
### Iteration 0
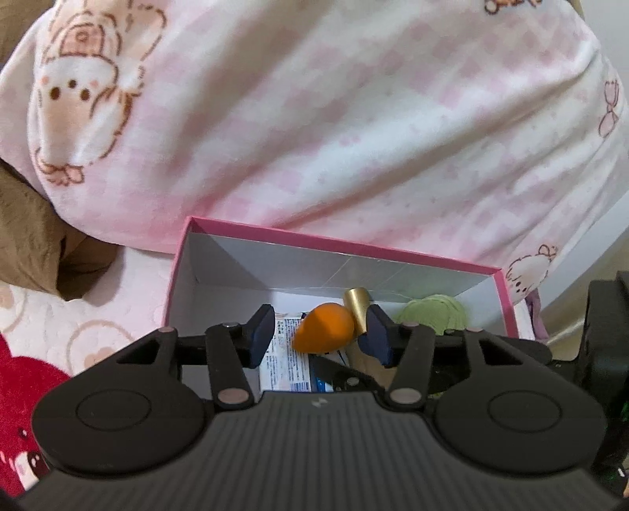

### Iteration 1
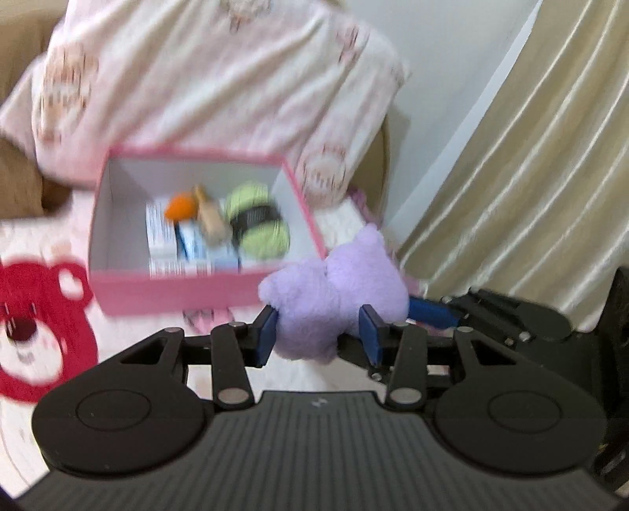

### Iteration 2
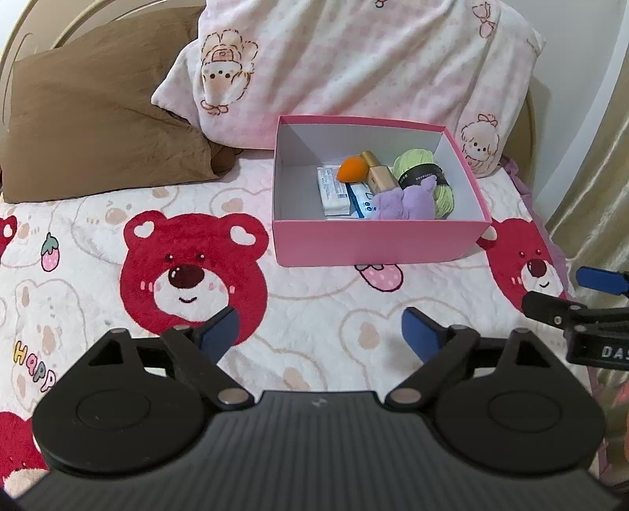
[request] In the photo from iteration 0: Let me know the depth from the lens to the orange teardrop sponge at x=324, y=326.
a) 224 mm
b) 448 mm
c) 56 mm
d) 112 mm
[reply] a) 224 mm
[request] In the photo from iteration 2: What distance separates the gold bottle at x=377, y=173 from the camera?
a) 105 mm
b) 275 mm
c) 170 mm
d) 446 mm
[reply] d) 446 mm
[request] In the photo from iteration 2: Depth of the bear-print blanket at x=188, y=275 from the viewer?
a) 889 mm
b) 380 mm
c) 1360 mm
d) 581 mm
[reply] b) 380 mm
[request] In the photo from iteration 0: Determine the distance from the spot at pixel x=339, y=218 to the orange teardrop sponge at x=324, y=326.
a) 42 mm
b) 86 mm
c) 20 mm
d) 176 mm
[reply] b) 86 mm
